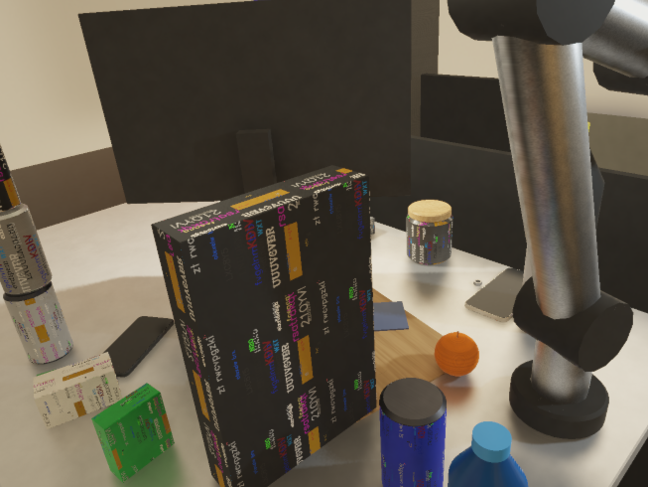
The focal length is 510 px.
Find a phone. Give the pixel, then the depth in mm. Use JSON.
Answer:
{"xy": [137, 343], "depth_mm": 811}

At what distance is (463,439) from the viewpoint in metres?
0.601

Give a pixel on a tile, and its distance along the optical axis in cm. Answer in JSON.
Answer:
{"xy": [389, 316], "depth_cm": 83.1}

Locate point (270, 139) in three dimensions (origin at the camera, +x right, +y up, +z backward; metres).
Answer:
(-0.093, 0.179, -0.878)

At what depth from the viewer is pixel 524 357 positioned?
0.725 metres

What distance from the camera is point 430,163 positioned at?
125.5cm

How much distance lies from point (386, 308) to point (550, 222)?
16.36 inches

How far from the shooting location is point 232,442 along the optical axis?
0.505 metres

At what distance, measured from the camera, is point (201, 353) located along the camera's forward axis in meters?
0.453

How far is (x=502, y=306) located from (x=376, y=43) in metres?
0.469

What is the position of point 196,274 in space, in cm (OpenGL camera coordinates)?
(-10.5, -2.6, -42.1)

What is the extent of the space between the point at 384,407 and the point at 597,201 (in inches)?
16.37

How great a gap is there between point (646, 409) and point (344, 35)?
67.1 centimetres

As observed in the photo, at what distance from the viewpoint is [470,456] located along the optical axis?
0.410m

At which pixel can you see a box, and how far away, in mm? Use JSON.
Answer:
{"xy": [133, 431], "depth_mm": 577}

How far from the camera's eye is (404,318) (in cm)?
82.3

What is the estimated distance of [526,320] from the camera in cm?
58.3

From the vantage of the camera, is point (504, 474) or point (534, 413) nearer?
point (504, 474)
